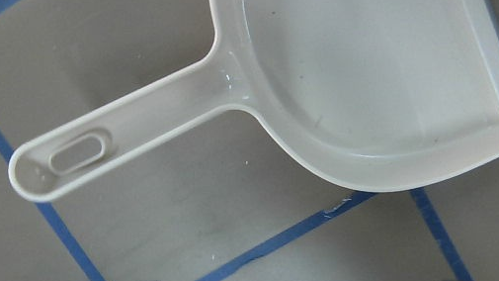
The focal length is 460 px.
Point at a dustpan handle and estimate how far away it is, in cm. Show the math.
Pixel: (58, 160)
Edge pixels: (12, 185), (235, 73)
Span in pixels = sqrt((235 - 12)**2 + (185 - 73)**2) = 250 px
Physical span ~ 14.7 cm
Depth = focal length * physical span / span in pixels = 460 * 14.7 / 250 = 27.0 cm
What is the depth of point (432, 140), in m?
0.326
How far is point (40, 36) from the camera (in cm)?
32.3
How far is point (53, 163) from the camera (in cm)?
26.4
